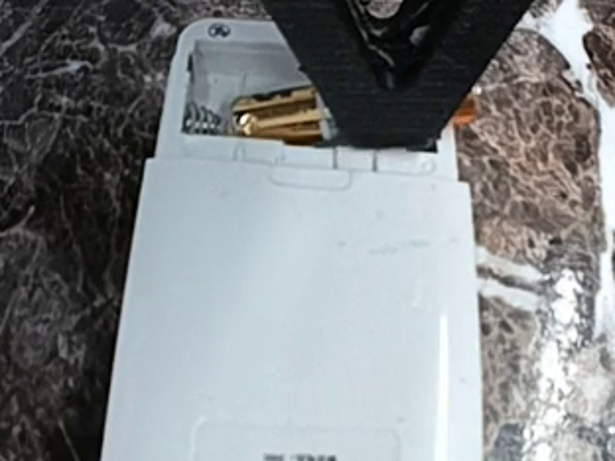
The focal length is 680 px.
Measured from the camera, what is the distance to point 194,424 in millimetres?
90

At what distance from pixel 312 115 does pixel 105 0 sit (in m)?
0.062

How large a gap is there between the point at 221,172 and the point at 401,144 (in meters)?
0.030

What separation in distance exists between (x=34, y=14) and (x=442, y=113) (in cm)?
9.5

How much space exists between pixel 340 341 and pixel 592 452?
5.3 centimetres

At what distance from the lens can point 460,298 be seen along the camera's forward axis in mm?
103

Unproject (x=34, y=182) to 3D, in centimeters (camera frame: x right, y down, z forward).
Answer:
(-5.2, -0.9, 12.2)

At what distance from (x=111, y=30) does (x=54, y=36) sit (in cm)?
1.3

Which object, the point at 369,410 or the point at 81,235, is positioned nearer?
the point at 369,410

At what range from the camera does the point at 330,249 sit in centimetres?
10.3

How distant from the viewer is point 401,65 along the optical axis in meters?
0.102

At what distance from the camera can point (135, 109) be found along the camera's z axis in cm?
13.1

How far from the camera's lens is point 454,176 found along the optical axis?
112mm

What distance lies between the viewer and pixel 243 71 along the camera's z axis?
0.124 m

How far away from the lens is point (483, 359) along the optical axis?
116 mm

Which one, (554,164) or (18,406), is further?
(554,164)

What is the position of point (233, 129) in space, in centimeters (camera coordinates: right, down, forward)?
(-1.3, -1.8, 11.7)

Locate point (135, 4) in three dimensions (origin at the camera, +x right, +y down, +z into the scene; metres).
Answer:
(-0.038, -0.051, 0.142)

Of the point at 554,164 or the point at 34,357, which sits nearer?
the point at 34,357

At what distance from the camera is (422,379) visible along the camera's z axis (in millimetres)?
96

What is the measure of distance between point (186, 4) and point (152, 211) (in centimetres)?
6.1
